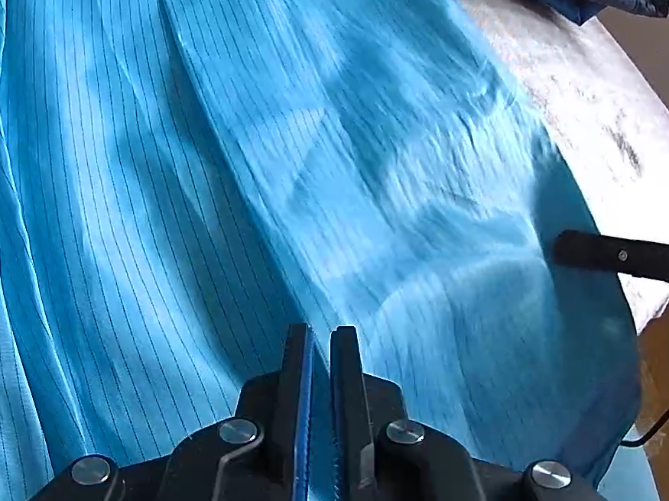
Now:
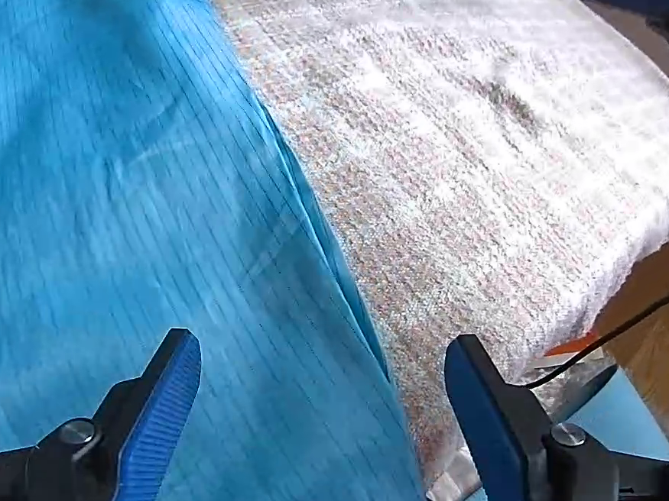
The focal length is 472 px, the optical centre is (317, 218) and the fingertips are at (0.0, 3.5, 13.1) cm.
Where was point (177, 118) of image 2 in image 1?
[498, 101]
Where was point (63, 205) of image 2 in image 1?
[441, 142]
